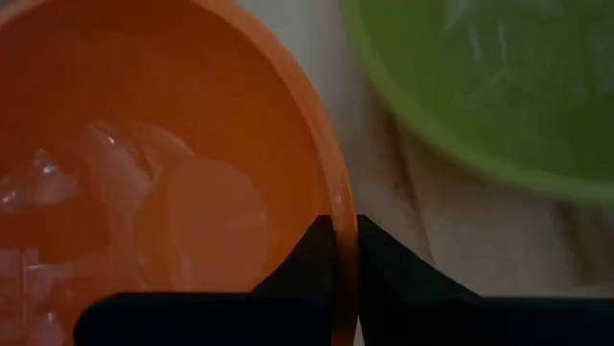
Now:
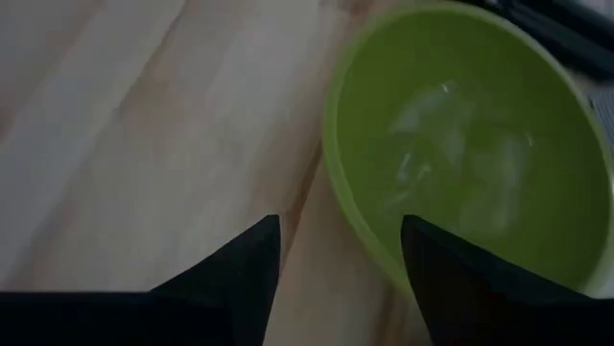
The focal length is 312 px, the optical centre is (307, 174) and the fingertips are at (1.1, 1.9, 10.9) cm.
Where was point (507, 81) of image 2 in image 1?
out of view
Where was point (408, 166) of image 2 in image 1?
[481, 43]
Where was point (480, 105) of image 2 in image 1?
out of view
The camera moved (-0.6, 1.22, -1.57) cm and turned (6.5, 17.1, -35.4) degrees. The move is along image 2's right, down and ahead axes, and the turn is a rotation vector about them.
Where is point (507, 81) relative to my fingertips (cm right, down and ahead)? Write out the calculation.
Same point in image 1: out of view, so can't triangulate
Depth ≈ 21.6 cm
Right of the camera ≈ 14.0 cm
Down from the camera ≈ -6.5 cm
Offset = (right, down, depth) - fingertips = (14.0, -6.5, 21.6) - (1.1, 1.9, 10.9) = (12.9, -8.4, 10.7) cm
Between the fingers? no
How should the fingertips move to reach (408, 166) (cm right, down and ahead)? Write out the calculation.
Same point in image 1: (481, 43)
Lens distortion: small
Corrected for the turn = (481, 43) rotated by (-6.5, -17.1, 35.4) degrees = (402, 175)
Disparity in y = 175 - 166 = 9 px, too small to triangulate
Depth ≈ 22.3 cm
Right of the camera = (x - centre x) · depth / focal length = (408 - 307) · 22.3 / 312 = 7.2 cm
Down from the camera = (y - centre y) · depth / focal length = (166 - 174) · 22.3 / 312 = -0.6 cm
Offset = (right, down, depth) - fingertips = (7.2, -0.6, 22.3) - (1.1, 1.9, 10.9) = (6.1, -2.5, 11.4) cm
Between the fingers? no
